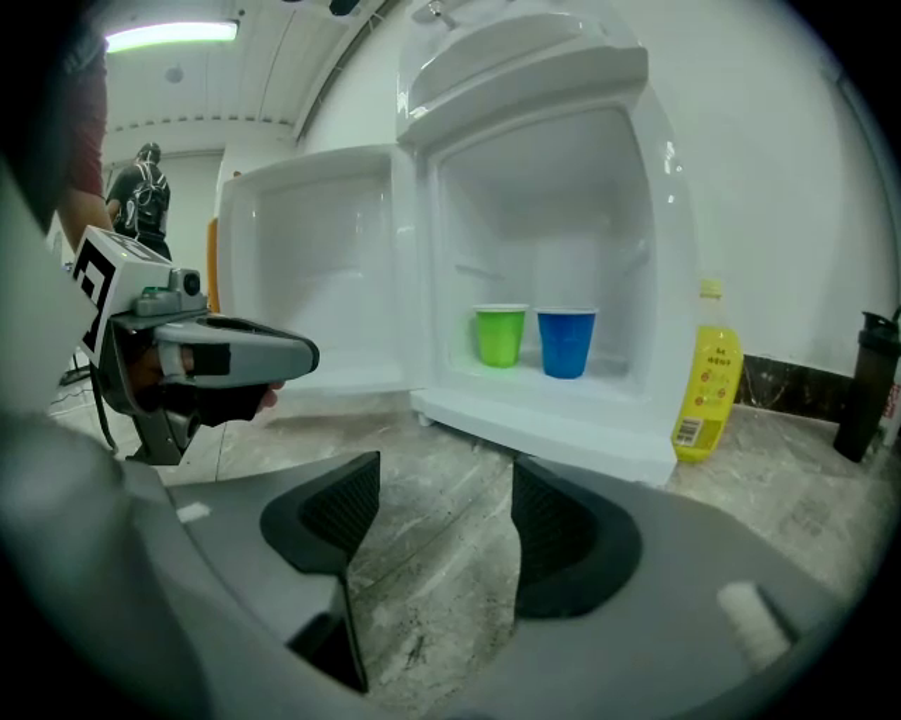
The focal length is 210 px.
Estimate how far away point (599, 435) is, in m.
0.164
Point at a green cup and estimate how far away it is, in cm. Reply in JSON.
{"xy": [500, 338], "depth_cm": 26.4}
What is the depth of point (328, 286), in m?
0.273
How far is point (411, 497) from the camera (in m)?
0.174
